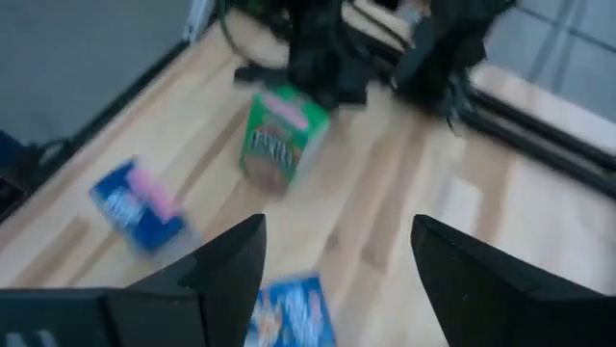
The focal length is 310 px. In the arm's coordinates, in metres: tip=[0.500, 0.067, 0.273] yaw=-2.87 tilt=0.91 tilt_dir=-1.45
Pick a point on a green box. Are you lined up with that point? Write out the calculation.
Green box: pixel (280, 136)
Spot straight below the gripper: (275, 312)
Offset right in the picture ≈ -0.012 m
Offset up in the picture ≈ 0.159 m
Picture right, in the arm's axes = (cos(yaw), sin(yaw)) = (cos(-2.87), sin(-2.87)) = (-0.963, -0.268)
Picture up, in the arm's axes = (-sin(yaw), cos(yaw)) = (0.268, -0.963)
Move = offset right × picture right + offset up × picture up = -0.012 × (-0.963, -0.268) + 0.159 × (0.268, -0.963) = (0.054, -0.150) m
Target = tip + move = (0.500, 0.067) + (0.054, -0.150) = (0.554, -0.083) m
Length of the move = √(0.054² + (-0.150)²) = 0.159 m
Lined up (within 0.02 m)? 0.159 ≥ 0.02, so no
